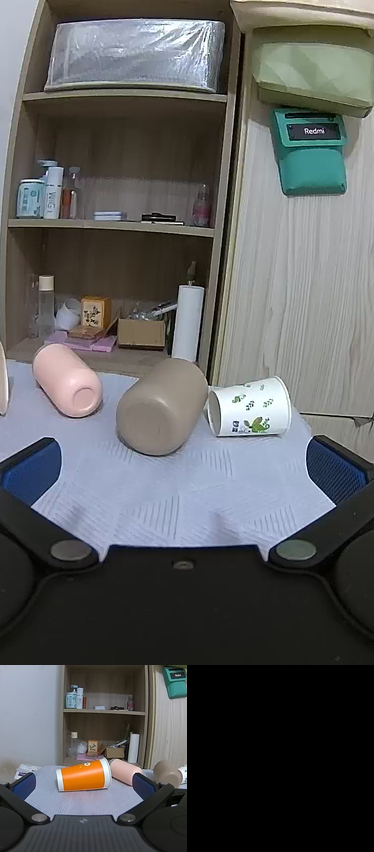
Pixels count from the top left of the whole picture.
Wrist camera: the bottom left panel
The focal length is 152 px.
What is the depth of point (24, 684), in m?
1.15
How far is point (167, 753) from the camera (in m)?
0.74
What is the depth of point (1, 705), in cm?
117.9
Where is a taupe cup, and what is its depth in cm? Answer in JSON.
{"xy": [166, 773], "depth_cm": 35.3}
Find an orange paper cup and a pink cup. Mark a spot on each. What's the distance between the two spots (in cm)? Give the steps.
Orange paper cup: at (83, 775), depth ≈ 36.7 cm
Pink cup: at (124, 771), depth ≈ 42.8 cm
Offset in the image plane ≈ 12.2 cm
Depth offset = 42.8 - 36.7 = 6.1 cm
Total distance = √(offset in the image plane² + depth offset²) = √(12.2² + 6.1²) = 13.6 cm
